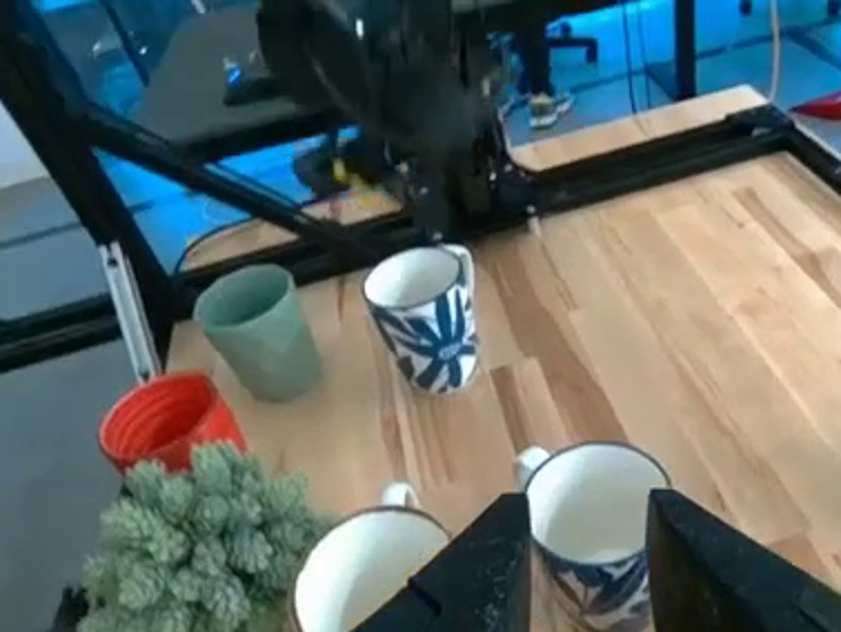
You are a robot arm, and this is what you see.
1. Compared with the olive green mug located at (248, 314), is the white mug located at (381, 544) farther from the camera or closer to it?
closer
2. The olive green mug located at (248, 314) stays where it is. Does the white mug located at (381, 544) need to move up or down in the image to get there?
up
3. The blue-patterned mug located at (588, 484) is fixed. To meet it, should the olive green mug located at (248, 314) go farther from the camera or closer to the camera? Reply with one of those two words.
closer
4. The blue-patterned mug located at (588, 484): which way does the olive green mug located at (248, 314) have to move to get there, right or left?
right
5. Someone wants to drag the blue-patterned mug located at (588, 484) to the white mug located at (381, 544). Do they drag it right or left in the picture?
left
6. Estimate the width of the olive green mug located at (248, 314): is it above 3.5 cm? Return a boolean.
true
7. For the olive green mug located at (248, 314) to reach the blue-patterned mug located at (588, 484), which vertical direction in the image does it need to move?
down
